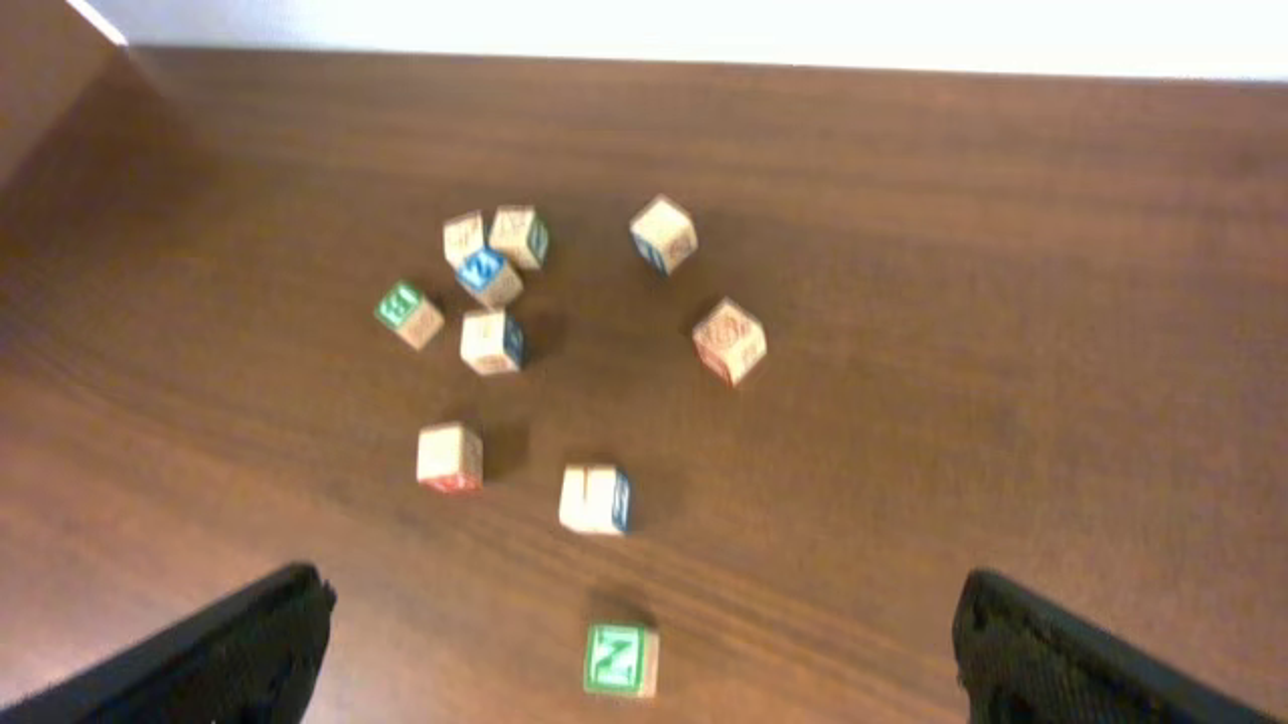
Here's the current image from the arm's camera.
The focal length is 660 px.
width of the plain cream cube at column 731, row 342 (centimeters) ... 4
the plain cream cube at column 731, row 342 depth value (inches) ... 15
